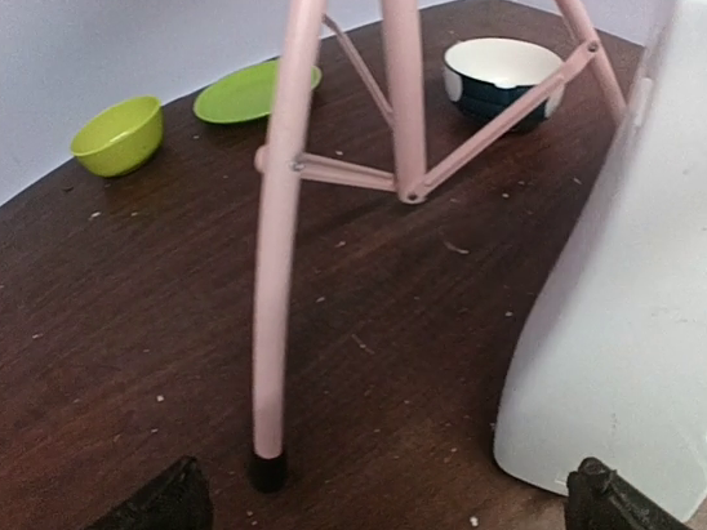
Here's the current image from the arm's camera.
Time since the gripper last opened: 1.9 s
Input: Is the surface at [109, 419] nearer the camera than the surface at [99, 212], or is it the reverse? Reply in plain English.
Output: Between the surface at [109, 419] and the surface at [99, 212], the one closer to the camera is the surface at [109, 419].
Input: Tell me how far into the scene the point at [657, 239] sits, measured from the camera. In centimetres, please. Reply in plain English.
Output: From the lens, the point at [657, 239] is about 8.7 centimeters away.
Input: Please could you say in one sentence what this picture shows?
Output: It shows a close view of a pink stand's legs on a dark brown surface, with two bowls and a plate behind them and a large white object to the right.
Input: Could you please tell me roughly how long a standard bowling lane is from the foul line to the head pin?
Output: It is 60 feet, or about 18.3 metres, from the foul line to the head pin.
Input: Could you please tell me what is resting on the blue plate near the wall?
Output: The plate near the wall is actually green, and nothing can be seen resting on it.
Input: What is the depth separation between the surface at [619, 255] and the surface at [226, 94], the farther of the two in centimetres? Reply in plain English.
Output: Along the viewing axis, the surface at [226, 94] lies beyond the surface at [619, 255] by 38.7 centimeters.
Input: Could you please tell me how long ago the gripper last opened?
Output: The gripper last opened 1.9 seconds ago.
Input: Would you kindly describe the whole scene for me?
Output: A pink tripod-like stand with a black foot is in the middle of a dark reddish-brown, wood-like surface scattered with small pale specks. Behind it are a yellow-green bowl, a green plate and a dark bowl with a white inside, near a pale wall. A large smooth white object fills the right side, and dark gripper tips show at the bottom edge.
